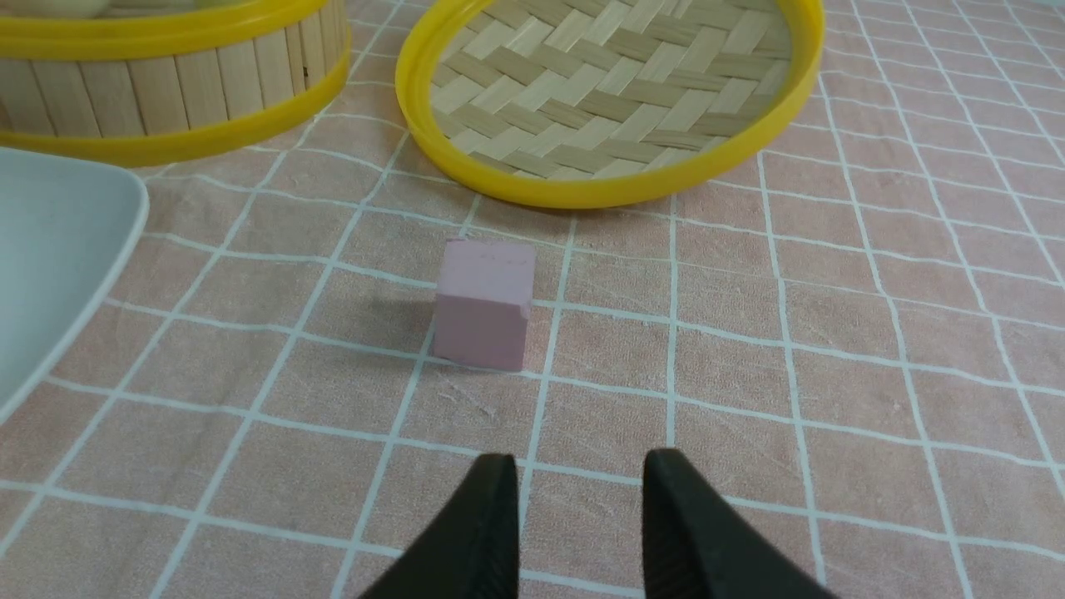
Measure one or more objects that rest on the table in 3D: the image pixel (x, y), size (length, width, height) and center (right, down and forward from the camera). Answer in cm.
1. pink cube: [485, 289], [3.4, 3.4, 3.5], [-1.8, 0.4, 28.8] cm

